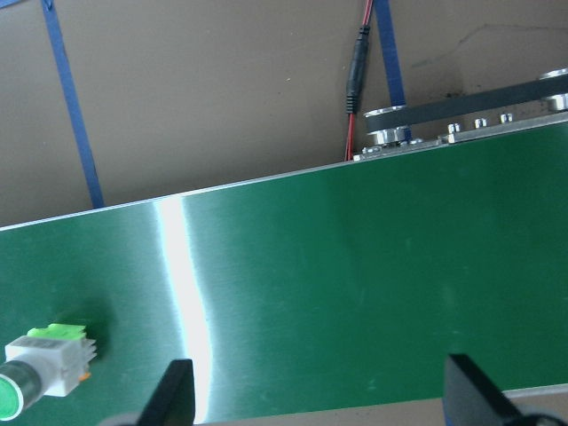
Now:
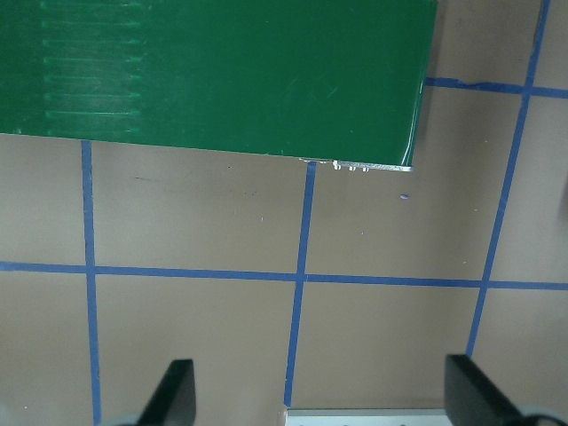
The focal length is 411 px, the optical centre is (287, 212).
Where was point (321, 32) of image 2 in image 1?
[412, 216]
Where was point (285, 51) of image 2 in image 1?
[364, 256]
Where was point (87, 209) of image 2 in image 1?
out of view
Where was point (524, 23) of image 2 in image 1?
out of view
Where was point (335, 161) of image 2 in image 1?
hidden
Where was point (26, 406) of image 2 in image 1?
out of view
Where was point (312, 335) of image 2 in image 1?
out of view
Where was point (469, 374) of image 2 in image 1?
on the gripper
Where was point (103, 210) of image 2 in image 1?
out of view
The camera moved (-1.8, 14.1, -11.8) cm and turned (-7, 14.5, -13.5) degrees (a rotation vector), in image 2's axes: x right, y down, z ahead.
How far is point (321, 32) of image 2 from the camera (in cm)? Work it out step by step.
Same point in image 1: (412, 216)
Lens distortion: small
With the camera's turn undone = (412, 216) rotated by (7, -14.5, 13.5) degrees = (307, 183)
Shift in y = 183 − 32 = 151 px
Pixels from centre = 183 − 212 = -29 px
Depth = (focal length × move down − pixels from centre × move ahead) / shift = (411 × 14.1 − (-29) × (-11.8)) / 151 = (5795.1 − 342.2) / 151 = 5452.9 / 151 = 36.1 cm
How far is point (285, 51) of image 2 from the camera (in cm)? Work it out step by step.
Same point in image 1: (364, 256)
Lens distortion: small
With the camera's turn undone = (364, 256) rotated by (7, -14.5, 13.5) degrees = (253, 210)
Shift in y = 210 − 51 = 159 px
Pixels from centre = 210 − 212 = -2 px
Depth = (focal length × move down − pixels from centre × move ahead) / shift = (411 × 14.1 − (-2) × (-11.8)) / 159 = (5795.1 − 23.6) / 159 = 5771.5 / 159 = 36.3 cm
